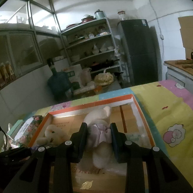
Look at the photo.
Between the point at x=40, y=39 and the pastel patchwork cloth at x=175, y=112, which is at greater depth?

the point at x=40, y=39

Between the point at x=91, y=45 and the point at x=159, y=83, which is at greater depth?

the point at x=91, y=45

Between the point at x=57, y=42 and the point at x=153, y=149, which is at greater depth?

the point at x=57, y=42

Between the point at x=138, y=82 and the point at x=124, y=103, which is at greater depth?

the point at x=138, y=82

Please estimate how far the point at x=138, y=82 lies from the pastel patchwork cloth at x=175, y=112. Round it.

71 inches

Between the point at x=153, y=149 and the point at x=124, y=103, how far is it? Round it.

8 inches

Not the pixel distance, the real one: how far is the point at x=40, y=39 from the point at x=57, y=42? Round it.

25 inches

